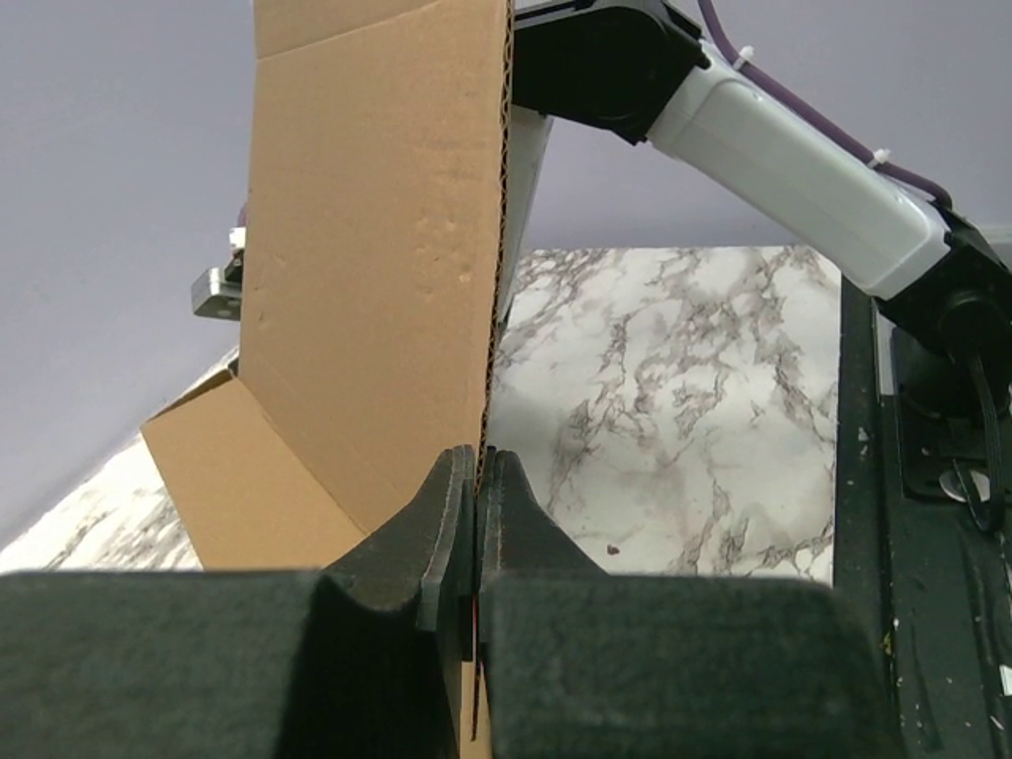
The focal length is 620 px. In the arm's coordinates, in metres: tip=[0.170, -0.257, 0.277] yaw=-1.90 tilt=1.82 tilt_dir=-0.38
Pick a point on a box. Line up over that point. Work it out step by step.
Box: at (290, 457)
Going straight down, the gripper lands at: (483, 465)
Gap right in the picture ≈ -0.120 m
Gap up in the picture ≈ 0.113 m
Picture right, in the arm's axes = (cos(yaw), sin(yaw)) = (cos(-1.90), sin(-1.90)) = (-0.323, -0.946)
Picture up, in the arm's axes = (-sin(yaw), cos(yaw)) = (0.946, -0.323)
Move = gap right × picture right + gap up × picture up = -0.120 × (-0.323, -0.946) + 0.113 × (0.946, -0.323) = (0.146, 0.077) m
Goal = tip + move = (0.170, -0.257) + (0.146, 0.077) = (0.316, -0.180) m
Length of the move = √(0.146² + 0.077²) = 0.165 m
Lined up to begin with (within 0.02 m)? 0.165 ≥ 0.02, so no
